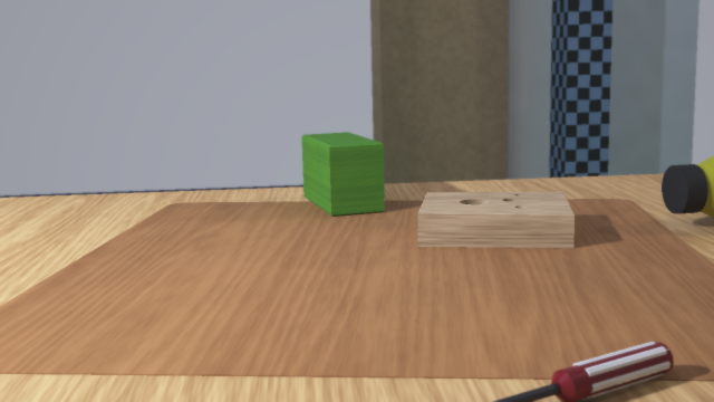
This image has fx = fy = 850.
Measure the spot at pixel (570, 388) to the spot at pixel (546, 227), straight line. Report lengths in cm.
22
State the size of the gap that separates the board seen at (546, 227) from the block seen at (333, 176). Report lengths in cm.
4
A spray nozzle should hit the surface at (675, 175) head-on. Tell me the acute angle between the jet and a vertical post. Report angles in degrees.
90
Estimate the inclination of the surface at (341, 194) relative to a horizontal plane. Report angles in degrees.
90
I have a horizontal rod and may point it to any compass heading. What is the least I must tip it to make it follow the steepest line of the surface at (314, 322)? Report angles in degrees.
0
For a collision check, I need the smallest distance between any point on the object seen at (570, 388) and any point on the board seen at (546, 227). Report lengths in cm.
18
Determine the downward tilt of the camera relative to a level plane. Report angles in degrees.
10
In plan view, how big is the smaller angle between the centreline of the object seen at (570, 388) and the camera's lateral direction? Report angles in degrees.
31
